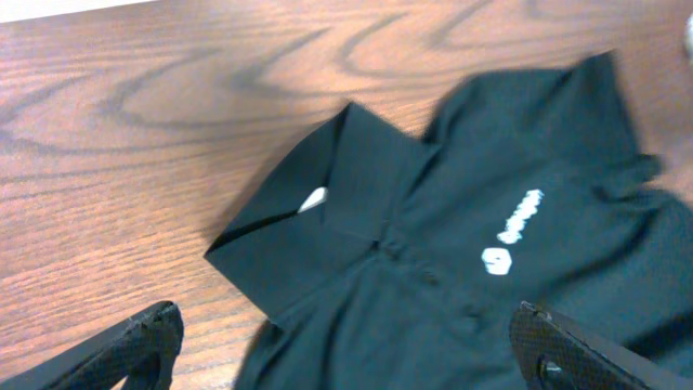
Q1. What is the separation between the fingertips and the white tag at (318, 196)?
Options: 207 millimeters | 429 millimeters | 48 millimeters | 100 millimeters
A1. 207 millimeters

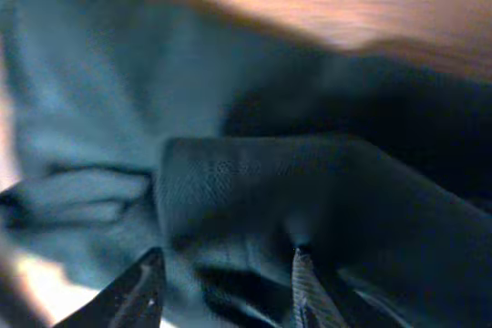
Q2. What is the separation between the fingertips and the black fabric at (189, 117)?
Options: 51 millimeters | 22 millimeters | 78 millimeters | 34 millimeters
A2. 78 millimeters

